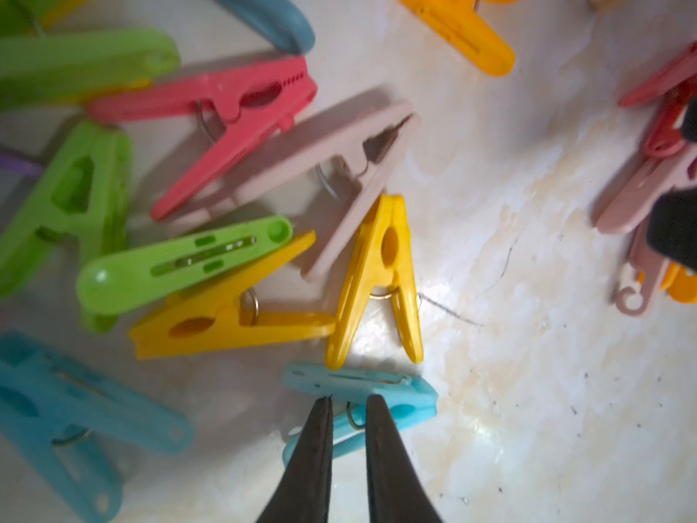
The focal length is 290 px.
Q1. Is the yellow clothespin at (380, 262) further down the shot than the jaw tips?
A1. no

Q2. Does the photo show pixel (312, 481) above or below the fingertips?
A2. below

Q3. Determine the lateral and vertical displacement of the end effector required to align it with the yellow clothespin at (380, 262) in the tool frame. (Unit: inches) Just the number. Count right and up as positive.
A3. [0.5, 1.7]

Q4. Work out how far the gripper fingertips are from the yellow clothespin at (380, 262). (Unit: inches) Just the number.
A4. 1.9

